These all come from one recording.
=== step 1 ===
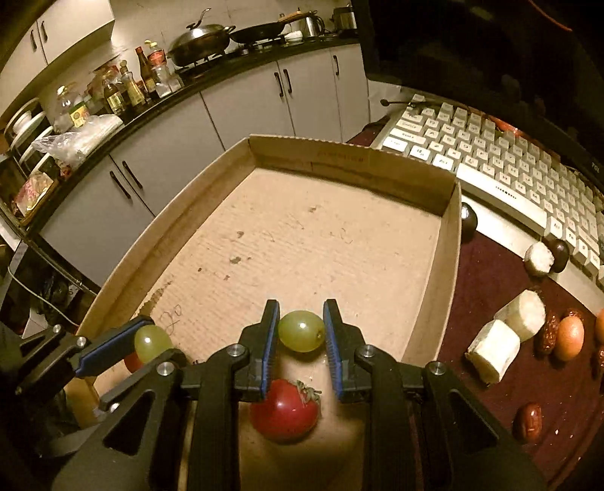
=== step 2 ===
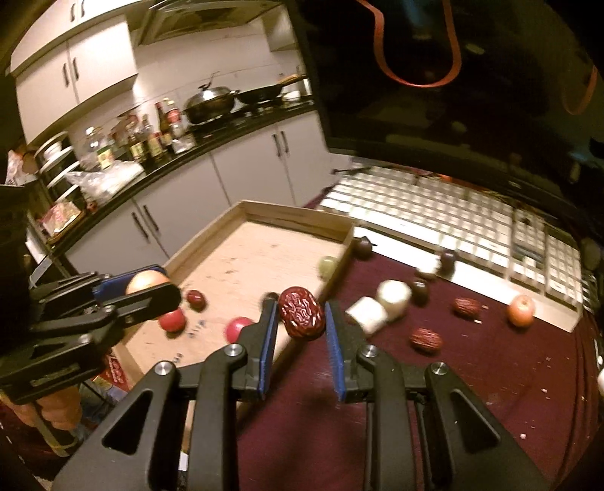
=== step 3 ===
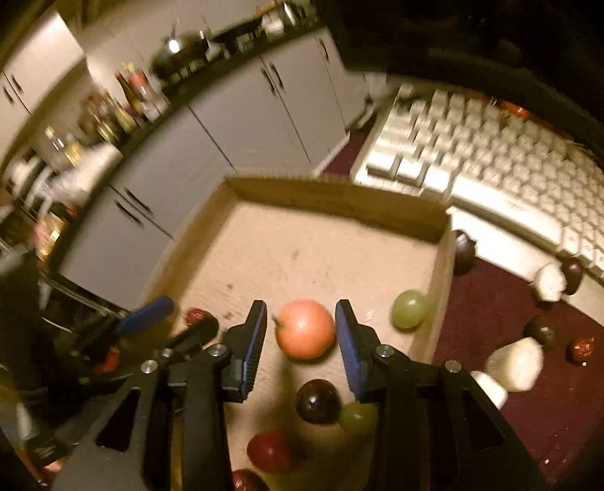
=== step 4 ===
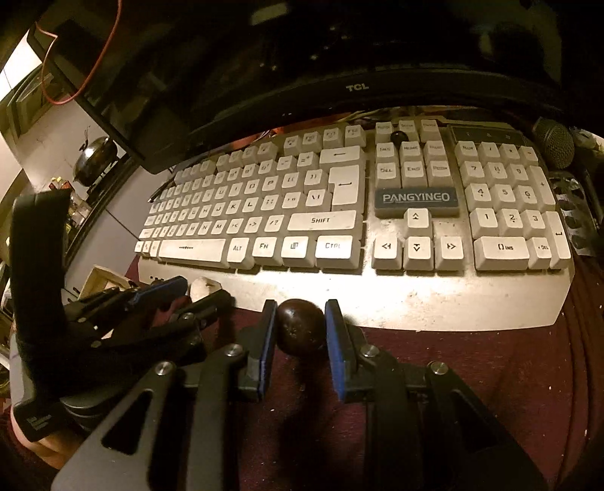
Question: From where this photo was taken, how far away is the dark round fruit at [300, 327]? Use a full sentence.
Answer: Measured from the camera, the dark round fruit at [300, 327] is 10.7cm away.

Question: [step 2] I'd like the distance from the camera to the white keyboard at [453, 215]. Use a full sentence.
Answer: Judging by eye, the white keyboard at [453, 215] is 25.9cm from the camera.

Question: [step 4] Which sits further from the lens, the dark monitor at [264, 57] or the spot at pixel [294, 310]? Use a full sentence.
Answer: Out of the spot at pixel [294, 310] and the dark monitor at [264, 57], the one further from the camera is the dark monitor at [264, 57].

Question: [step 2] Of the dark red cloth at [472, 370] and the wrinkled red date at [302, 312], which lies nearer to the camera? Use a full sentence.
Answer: Of the dark red cloth at [472, 370] and the wrinkled red date at [302, 312], nearest the camera position is the wrinkled red date.

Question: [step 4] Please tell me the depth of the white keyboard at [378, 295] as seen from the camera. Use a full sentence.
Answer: The camera is separated from the white keyboard at [378, 295] by 12.8cm.

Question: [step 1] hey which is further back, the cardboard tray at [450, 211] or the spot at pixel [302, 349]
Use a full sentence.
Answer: Measured from the camera, the farther of the cardboard tray at [450, 211] and the spot at pixel [302, 349] is the cardboard tray at [450, 211].

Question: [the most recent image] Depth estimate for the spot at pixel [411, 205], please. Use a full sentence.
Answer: The z-distance from the camera to the spot at pixel [411, 205] is 12.9cm.

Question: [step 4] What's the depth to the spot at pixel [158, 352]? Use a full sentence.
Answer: The spot at pixel [158, 352] appears at a camera distance of 9.1cm.

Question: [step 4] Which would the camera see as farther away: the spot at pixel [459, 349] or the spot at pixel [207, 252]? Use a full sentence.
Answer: Seen from the camera, of the spot at pixel [459, 349] and the spot at pixel [207, 252] the further one is the spot at pixel [207, 252].

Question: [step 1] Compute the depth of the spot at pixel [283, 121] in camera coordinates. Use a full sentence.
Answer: From the lens, the spot at pixel [283, 121] is about 97.7cm away.

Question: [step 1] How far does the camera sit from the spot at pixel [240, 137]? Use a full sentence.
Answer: The image puts the spot at pixel [240, 137] at a depth of 86.5cm.

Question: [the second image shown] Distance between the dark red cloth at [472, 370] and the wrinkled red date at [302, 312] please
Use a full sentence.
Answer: From the dark red cloth at [472, 370] to the wrinkled red date at [302, 312] it is 17.9cm.

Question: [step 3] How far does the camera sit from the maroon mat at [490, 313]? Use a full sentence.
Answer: Looking through the camera, the maroon mat at [490, 313] is about 11.1cm away.

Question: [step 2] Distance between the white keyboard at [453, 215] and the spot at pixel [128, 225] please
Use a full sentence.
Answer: The 3D distance between the white keyboard at [453, 215] and the spot at pixel [128, 225] comes to 99.9cm.

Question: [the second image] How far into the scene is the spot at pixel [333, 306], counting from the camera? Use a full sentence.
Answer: The spot at pixel [333, 306] appears at a camera distance of 11.5cm.

